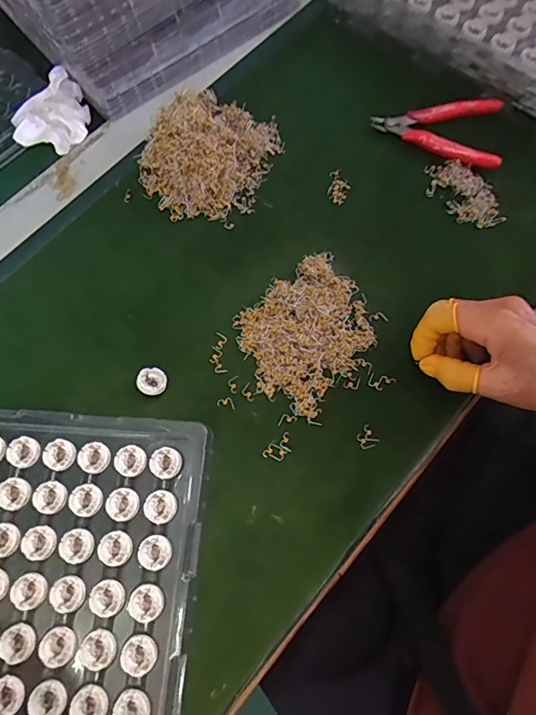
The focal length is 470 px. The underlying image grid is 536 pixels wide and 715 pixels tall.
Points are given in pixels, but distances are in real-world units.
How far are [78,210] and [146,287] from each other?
4.36 inches

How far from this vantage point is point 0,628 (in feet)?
1.064

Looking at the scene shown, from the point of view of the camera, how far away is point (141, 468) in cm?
35.8

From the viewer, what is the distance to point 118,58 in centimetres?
44.8

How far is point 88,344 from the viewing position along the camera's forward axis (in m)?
0.404

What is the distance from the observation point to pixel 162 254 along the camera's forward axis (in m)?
0.427

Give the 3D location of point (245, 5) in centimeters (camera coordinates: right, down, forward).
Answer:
(-2.4, -36.6, 49.3)

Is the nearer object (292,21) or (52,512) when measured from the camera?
(52,512)

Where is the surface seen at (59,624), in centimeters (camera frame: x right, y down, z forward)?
(-14.3, 18.3, 32.3)

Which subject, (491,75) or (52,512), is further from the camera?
(491,75)

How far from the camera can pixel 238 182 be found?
0.440m

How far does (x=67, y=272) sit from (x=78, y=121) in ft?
0.574

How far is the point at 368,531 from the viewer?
348 mm

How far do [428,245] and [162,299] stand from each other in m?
0.240

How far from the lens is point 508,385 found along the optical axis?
0.323 metres

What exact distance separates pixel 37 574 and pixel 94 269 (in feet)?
0.809

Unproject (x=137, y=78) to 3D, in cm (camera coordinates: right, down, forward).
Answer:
(-13.1, -27.9, 47.2)

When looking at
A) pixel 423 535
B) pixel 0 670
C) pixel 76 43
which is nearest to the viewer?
pixel 0 670

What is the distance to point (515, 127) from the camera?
45.1 centimetres

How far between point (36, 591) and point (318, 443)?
0.743 ft

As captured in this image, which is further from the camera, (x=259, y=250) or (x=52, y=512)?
(x=259, y=250)

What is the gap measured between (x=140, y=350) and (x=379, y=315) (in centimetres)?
20.4

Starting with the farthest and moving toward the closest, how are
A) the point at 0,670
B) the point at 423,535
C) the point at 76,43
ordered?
the point at 423,535 → the point at 76,43 → the point at 0,670
